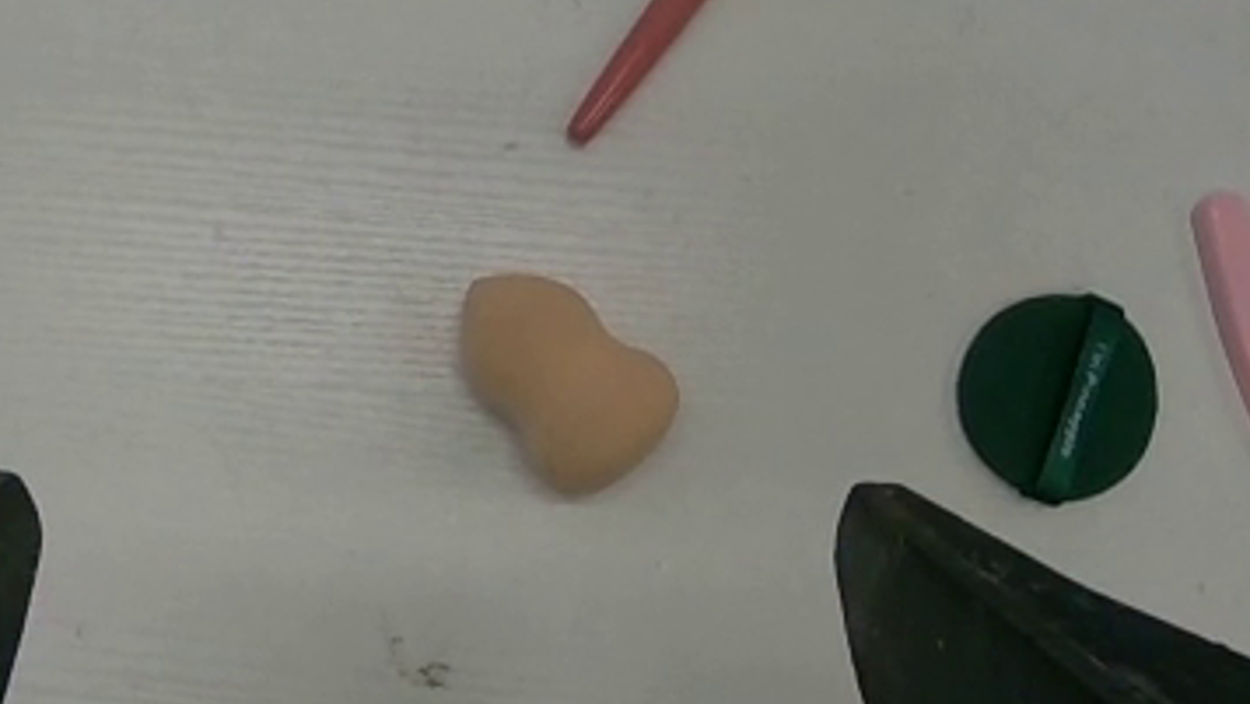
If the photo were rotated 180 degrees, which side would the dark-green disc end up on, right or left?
left
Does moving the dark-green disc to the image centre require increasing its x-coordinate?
no
